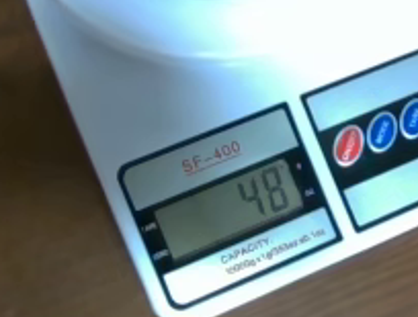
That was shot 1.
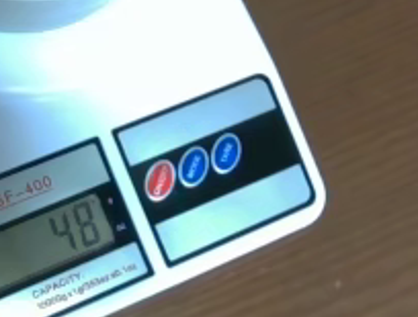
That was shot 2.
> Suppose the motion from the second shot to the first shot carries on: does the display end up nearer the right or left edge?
right
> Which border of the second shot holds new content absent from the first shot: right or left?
right
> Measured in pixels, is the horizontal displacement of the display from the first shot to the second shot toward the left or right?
left
